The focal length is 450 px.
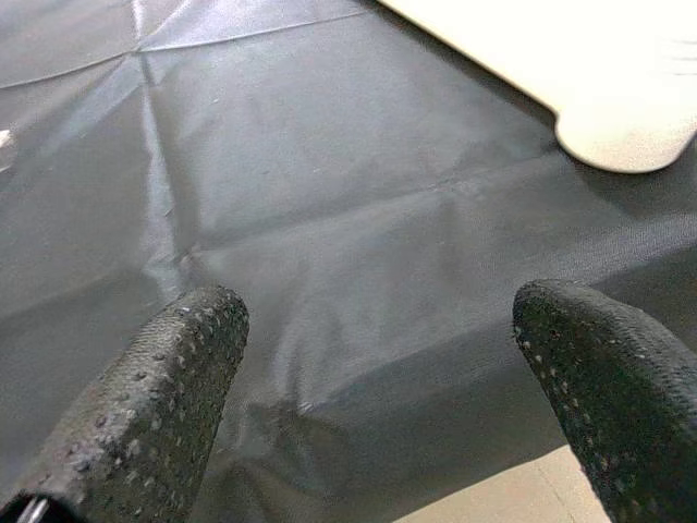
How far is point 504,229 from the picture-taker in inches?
7.57

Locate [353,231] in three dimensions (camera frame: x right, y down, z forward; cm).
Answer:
(0.1, -1.1, 19.9)

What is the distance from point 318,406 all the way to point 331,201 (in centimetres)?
9.7

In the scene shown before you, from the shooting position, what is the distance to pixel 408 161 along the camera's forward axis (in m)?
0.221

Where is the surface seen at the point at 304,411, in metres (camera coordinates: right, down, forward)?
(-0.016, 0.054, 0.153)

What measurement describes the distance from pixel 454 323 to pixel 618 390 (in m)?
0.102

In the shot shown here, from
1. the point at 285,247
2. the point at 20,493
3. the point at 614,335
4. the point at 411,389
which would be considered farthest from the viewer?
the point at 285,247

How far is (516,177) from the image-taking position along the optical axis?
0.687 ft

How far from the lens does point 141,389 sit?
0.202ft

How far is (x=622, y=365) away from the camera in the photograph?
67mm

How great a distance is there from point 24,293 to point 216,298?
0.498 ft

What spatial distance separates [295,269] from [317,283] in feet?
0.041

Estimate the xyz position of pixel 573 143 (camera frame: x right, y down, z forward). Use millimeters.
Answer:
(110, -56, 215)

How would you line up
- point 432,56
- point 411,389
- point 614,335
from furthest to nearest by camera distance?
point 432,56 → point 411,389 → point 614,335

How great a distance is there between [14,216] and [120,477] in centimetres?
22.1

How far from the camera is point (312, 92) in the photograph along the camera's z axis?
261mm

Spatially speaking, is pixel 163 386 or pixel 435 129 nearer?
pixel 163 386

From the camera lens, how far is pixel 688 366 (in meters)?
0.062

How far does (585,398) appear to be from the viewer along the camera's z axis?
76mm

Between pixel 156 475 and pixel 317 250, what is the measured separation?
0.138 m

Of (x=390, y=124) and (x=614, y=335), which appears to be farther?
(x=390, y=124)

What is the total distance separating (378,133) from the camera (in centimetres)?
23.5
